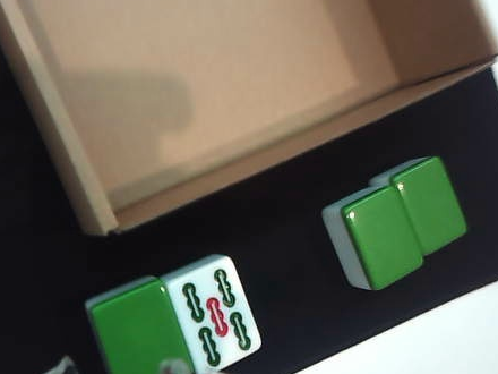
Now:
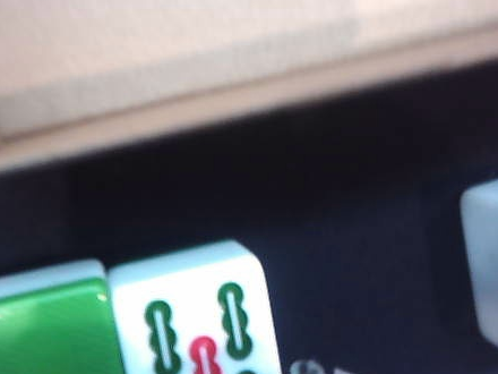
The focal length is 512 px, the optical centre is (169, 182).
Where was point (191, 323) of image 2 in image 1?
[205, 292]
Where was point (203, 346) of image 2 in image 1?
[212, 302]
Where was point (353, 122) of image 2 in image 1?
[260, 184]
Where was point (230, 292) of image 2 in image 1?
[220, 274]
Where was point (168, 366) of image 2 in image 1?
[198, 315]
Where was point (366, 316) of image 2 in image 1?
[288, 285]
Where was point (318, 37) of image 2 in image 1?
[234, 146]
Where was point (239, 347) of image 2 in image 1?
[229, 300]
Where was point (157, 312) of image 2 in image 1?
[188, 289]
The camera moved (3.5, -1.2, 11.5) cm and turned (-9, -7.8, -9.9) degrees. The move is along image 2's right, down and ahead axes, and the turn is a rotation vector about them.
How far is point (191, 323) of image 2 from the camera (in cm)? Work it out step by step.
Same point in image 1: (205, 292)
Lens distortion: small
With the camera's turn undone = (205, 292) rotated by (9, 7.8, 9.9) degrees = (262, 222)
Shift in y = 222 − 323 = -101 px
Pixels from centre = 222 − 182 = 40 px
Depth = (focal length × move down − pixels from centre × move ahead) / shift = (512 × (-1.2) − 40 × 11.5) / (-101) = (-614.4 − 460) / (-101) = -1074.4 / (-101) = 10.6 cm
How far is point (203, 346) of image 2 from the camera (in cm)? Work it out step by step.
Same point in image 1: (212, 302)
Lens distortion: small
With the camera's turn undone = (212, 302) rotated by (9, 7.8, 9.9) degrees = (267, 233)
Shift in y = 233 − 346 = -113 px
Pixels from centre = 233 − 182 = 51 px
Depth = (focal length × move down − pixels from centre × move ahead) / shift = (512 × (-1.2) − 51 × 11.5) / (-113) = (-614.4 − 586.5) / (-113) = -1200.9 / (-113) = 10.6 cm
